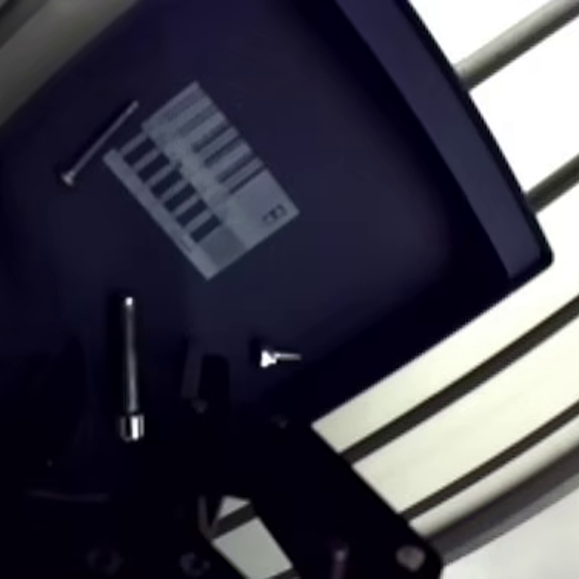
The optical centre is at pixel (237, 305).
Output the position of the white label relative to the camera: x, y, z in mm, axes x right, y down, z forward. [-14, -40, 167]
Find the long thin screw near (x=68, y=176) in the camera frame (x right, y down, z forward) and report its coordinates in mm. [-48, -37, 162]
